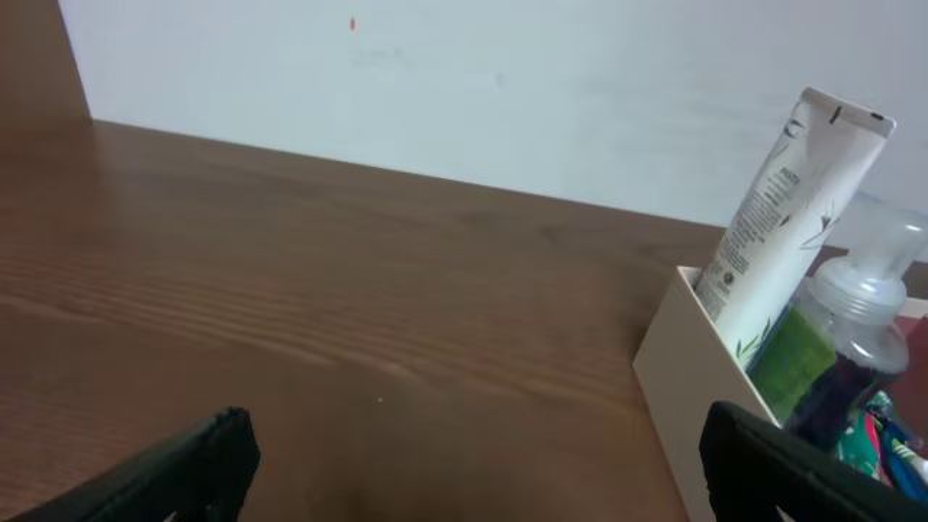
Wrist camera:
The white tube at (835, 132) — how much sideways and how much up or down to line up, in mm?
178 mm right, then 29 mm up.
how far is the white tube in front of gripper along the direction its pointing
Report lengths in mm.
159 mm.
